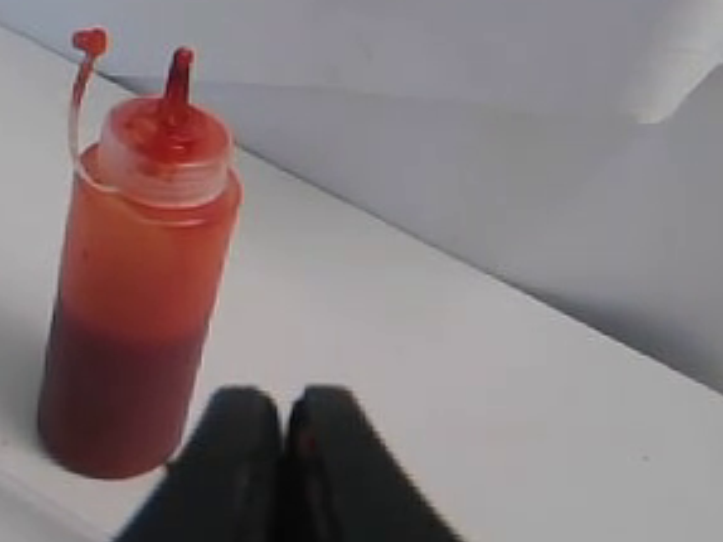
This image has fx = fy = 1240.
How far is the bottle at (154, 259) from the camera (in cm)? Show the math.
Actual span ≈ 6.5 cm
Edge pixels: (63, 251), (221, 266)
Span in pixels = √((221 - 63)² + (266 - 251)²) = 159 px
Depth = focal length × actual span / span in pixels = 1240 × 6.5 / 159 = 50.7 cm
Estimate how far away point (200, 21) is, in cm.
80.3
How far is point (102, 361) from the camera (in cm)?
52.5
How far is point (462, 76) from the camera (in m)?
0.688
